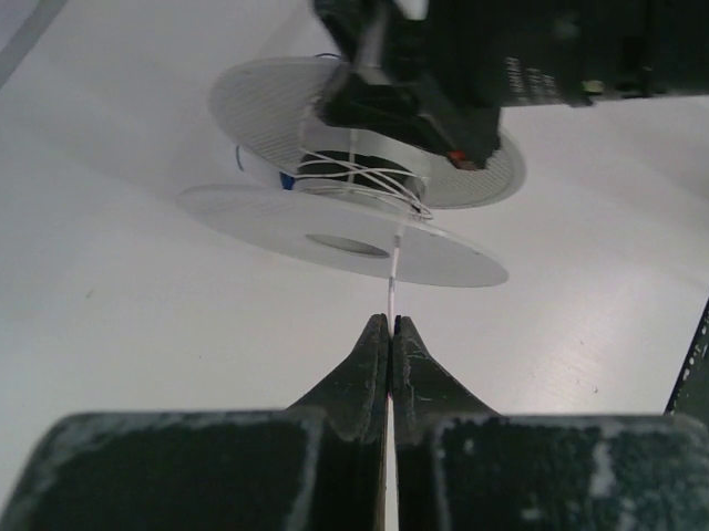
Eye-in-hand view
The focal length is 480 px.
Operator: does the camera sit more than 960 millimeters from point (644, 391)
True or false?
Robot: false
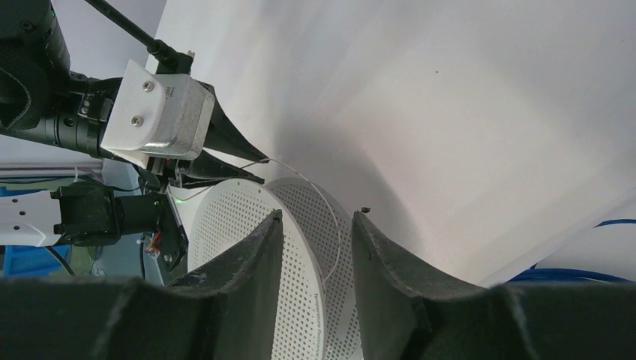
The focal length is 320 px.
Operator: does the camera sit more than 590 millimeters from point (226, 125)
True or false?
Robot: false
